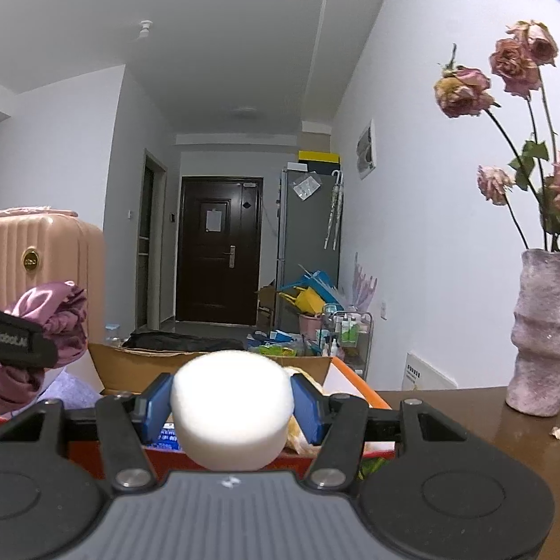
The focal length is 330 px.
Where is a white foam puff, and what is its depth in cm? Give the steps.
Pixel: (232, 408)
Endpoints: (171, 410), (293, 410)
Size in pixels = 293 − 171 = 122 px
Physical size ≈ 4.7 cm
Depth = focal length × physical size ÷ size in pixels = 330 × 4.7 ÷ 122 = 12.7 cm
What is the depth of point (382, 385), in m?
1.552
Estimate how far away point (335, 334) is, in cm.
182.1
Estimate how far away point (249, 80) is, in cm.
263.9
